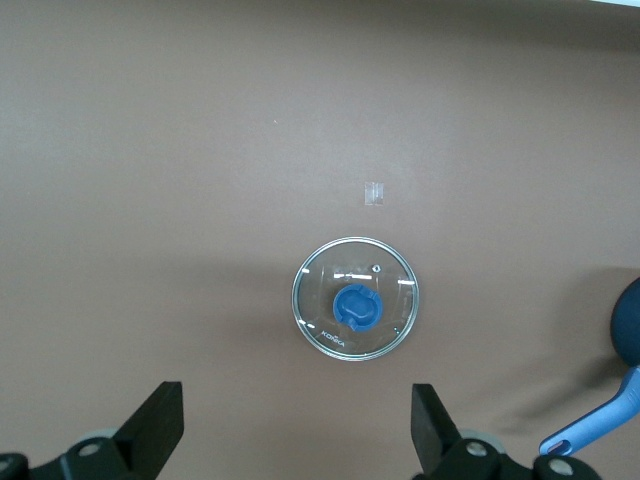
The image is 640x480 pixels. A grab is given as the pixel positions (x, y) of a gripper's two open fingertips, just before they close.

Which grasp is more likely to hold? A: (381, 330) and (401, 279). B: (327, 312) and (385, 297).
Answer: B

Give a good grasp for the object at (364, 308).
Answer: [[326, 312], [385, 292]]

